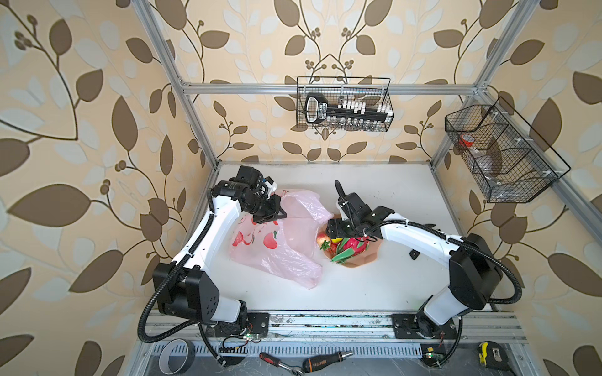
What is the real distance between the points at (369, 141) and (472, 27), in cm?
55.2
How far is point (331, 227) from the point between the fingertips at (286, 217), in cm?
15.6
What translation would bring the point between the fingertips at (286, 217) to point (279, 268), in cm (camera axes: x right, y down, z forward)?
-2.2, 16.4, -2.9
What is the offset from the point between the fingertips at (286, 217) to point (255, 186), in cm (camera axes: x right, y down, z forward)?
-8.0, -10.5, -11.7
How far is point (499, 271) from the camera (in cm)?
47.5
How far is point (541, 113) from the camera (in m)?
0.692
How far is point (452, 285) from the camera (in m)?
0.477
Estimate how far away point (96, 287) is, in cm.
59.9
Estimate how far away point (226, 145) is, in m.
1.187
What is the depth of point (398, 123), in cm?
107.0
